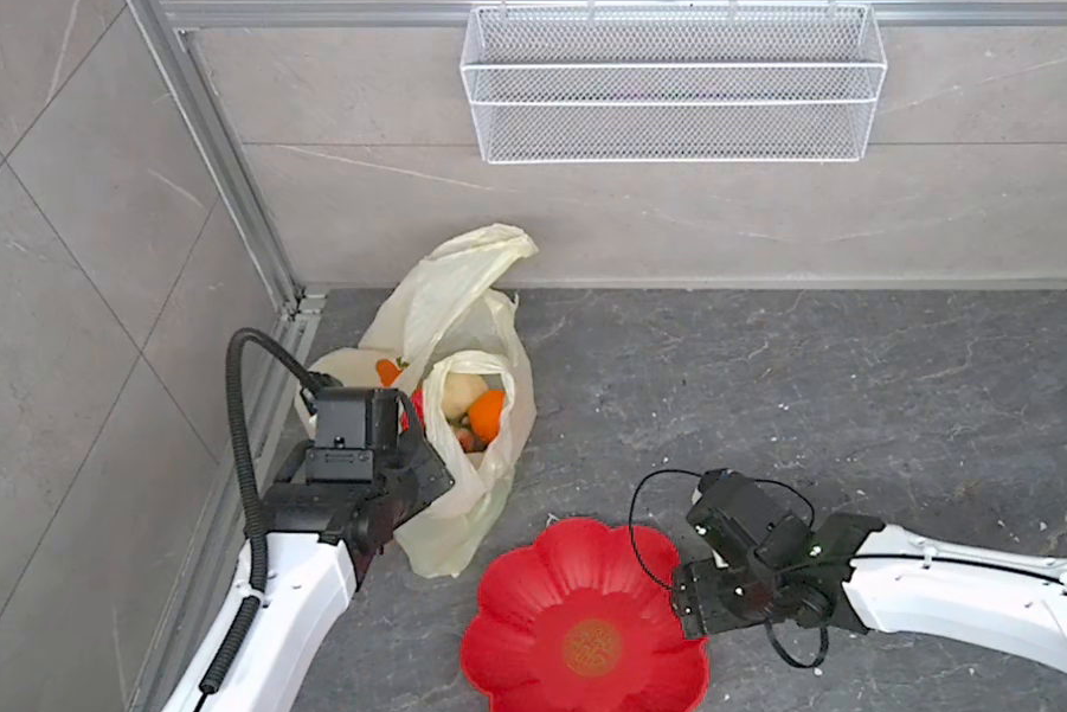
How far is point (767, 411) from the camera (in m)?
1.10
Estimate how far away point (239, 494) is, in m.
0.56
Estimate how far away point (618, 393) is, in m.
1.12
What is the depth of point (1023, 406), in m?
1.10
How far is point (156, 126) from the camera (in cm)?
97.5
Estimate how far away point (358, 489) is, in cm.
59.4
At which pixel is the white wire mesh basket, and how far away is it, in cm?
(529, 92), 89.9 cm
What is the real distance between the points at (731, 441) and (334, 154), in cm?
61.7
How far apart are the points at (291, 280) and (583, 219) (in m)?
0.43
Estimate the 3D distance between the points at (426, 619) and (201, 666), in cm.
46.3
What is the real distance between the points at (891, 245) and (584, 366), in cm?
46.3
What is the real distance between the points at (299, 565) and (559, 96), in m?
0.55
